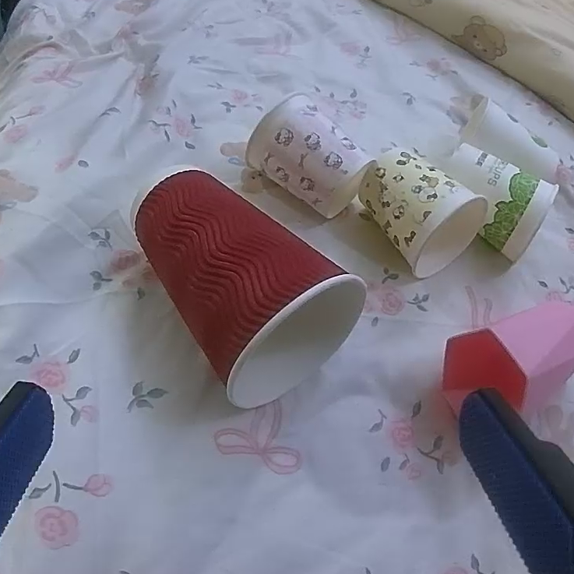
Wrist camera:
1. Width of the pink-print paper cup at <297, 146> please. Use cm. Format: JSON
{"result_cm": 7.7}
